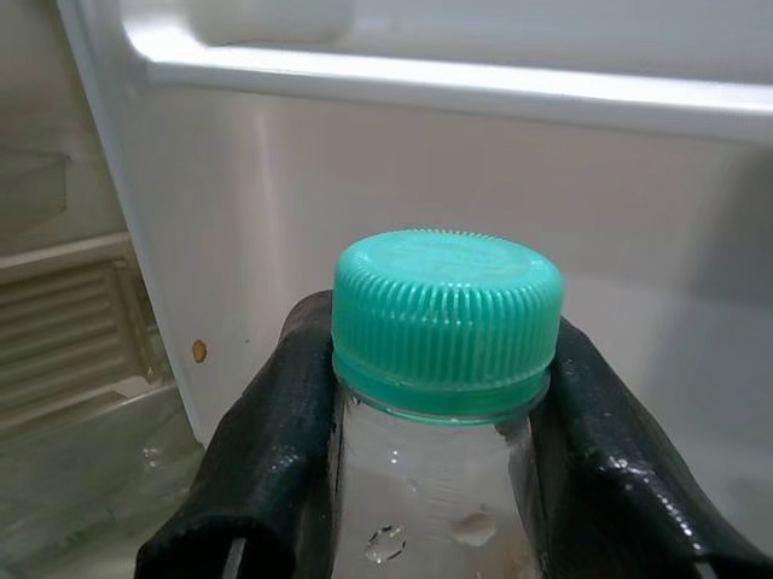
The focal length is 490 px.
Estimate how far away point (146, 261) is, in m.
0.226
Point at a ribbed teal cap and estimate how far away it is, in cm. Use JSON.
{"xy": [447, 316], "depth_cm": 5.8}
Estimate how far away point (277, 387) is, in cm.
6.4
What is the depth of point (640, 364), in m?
0.228
